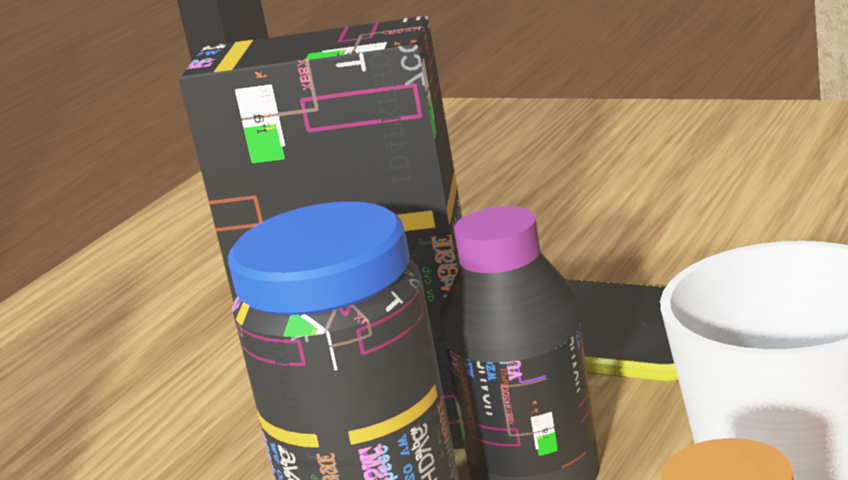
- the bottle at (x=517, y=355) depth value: 51.6 centimetres
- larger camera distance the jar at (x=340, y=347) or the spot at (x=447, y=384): the spot at (x=447, y=384)
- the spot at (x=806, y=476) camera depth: 44.3 centimetres
